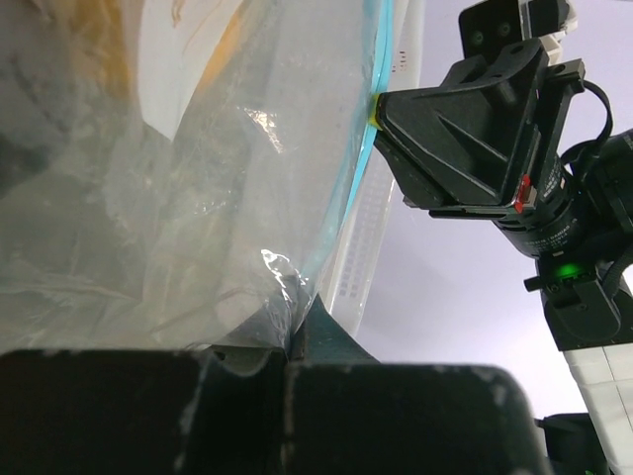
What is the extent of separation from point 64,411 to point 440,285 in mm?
773

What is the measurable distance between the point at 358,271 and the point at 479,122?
312 millimetres

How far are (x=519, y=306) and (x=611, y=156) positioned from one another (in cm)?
55.1

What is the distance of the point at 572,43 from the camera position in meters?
0.697

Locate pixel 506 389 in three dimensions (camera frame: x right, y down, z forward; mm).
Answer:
(16, 13, 32)

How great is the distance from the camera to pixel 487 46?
0.259 meters

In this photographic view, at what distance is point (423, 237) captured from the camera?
762mm

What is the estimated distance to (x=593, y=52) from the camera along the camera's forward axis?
0.689m

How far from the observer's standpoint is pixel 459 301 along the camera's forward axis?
0.745 m

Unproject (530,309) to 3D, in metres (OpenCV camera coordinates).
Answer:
(0.401, 0.129, 0.714)

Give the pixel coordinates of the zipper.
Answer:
(348, 199)

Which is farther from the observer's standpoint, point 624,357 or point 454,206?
point 624,357

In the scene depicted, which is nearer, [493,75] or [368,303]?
[493,75]

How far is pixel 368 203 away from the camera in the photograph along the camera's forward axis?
49.1cm

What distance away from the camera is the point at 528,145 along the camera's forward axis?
0.640 feet

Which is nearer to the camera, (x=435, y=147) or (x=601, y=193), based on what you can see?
(x=435, y=147)

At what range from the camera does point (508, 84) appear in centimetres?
20.0

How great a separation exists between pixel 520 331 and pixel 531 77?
63.3cm
